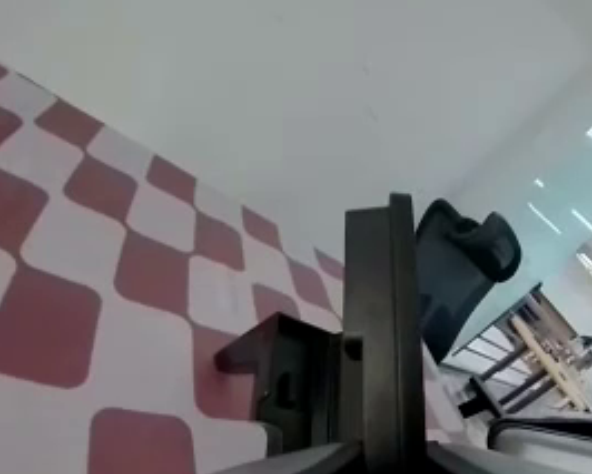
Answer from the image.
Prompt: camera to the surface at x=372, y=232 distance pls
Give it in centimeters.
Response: 11.0 cm

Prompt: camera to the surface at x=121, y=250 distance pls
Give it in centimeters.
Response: 29.7 cm

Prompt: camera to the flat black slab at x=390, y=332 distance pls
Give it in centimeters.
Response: 9.6 cm

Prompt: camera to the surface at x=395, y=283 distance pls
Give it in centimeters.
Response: 10.1 cm

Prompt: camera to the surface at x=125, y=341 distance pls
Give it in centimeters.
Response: 23.3 cm

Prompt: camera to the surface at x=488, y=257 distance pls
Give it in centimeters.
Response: 100.5 cm

